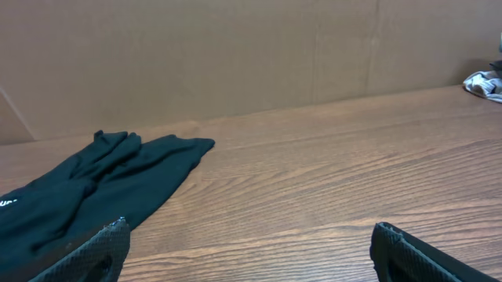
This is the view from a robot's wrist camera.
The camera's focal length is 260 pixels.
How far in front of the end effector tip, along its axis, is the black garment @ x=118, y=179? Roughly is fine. 10 in from the fingertips.
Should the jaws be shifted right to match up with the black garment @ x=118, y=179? no
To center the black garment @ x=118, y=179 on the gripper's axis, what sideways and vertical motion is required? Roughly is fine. Move 8 in left and 6 in down.
